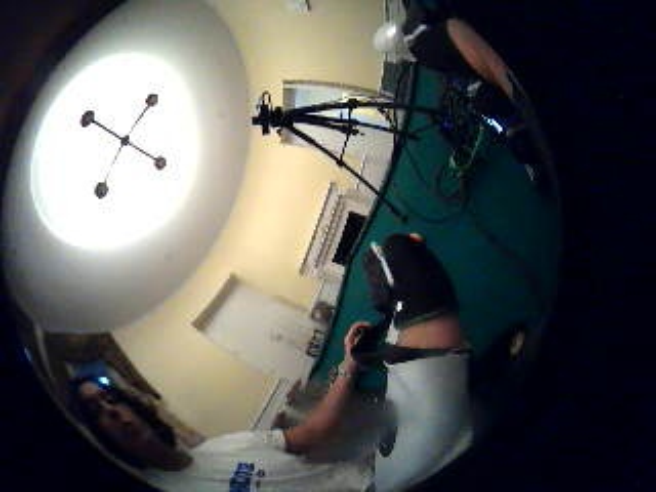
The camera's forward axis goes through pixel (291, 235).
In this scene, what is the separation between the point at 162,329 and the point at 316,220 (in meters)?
3.758

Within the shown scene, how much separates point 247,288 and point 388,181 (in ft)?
11.540

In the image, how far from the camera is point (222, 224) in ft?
12.773

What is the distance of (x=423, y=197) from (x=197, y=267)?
4.280 metres

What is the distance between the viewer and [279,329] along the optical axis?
286.3cm

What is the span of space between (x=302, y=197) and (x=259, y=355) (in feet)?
10.745

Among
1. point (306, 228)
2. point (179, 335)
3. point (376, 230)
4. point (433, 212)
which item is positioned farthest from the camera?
point (306, 228)

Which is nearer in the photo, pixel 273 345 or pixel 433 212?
pixel 433 212

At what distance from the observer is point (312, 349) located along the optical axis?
246.3 centimetres

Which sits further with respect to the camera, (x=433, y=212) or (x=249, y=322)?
(x=249, y=322)

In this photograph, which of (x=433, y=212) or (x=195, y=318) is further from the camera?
(x=195, y=318)

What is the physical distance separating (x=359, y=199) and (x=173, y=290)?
14.975 ft

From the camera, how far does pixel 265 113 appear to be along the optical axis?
1.845 feet

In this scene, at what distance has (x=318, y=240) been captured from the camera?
3322 mm

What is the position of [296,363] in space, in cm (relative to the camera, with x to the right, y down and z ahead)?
(9.7, 227.2, 229.5)

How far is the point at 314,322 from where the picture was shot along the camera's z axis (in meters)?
3.050

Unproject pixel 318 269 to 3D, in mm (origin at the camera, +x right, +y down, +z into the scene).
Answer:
(594, 727, 3284)

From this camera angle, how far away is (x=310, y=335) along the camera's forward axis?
9.180 feet

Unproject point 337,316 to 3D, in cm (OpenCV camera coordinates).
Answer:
(37.1, 65.3, 115.2)

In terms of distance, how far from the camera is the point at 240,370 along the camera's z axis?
2016 mm

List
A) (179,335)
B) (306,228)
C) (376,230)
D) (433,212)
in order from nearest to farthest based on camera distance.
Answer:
1. (433,212)
2. (376,230)
3. (179,335)
4. (306,228)

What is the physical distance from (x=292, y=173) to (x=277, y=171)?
351 millimetres

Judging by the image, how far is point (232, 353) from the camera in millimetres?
2246
